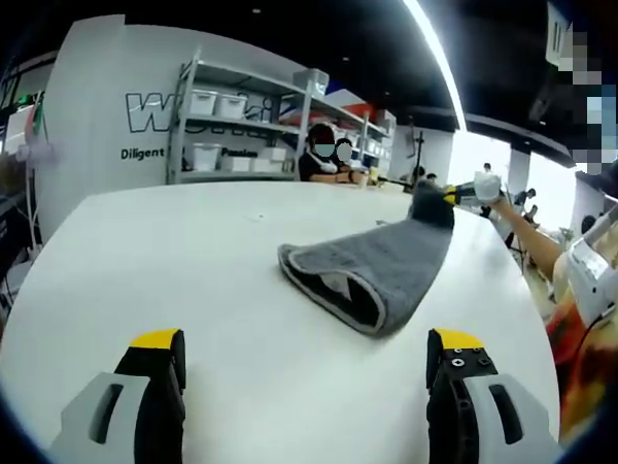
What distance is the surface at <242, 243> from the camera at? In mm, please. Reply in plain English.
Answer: The z-distance from the camera to the surface at <242, 243> is 327 millimetres.
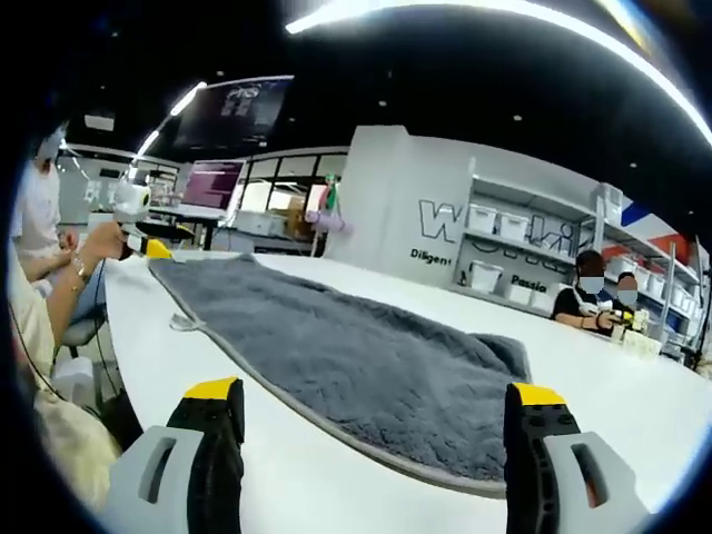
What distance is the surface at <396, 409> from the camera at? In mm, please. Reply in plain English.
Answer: The z-distance from the camera to the surface at <396, 409> is 161 millimetres.
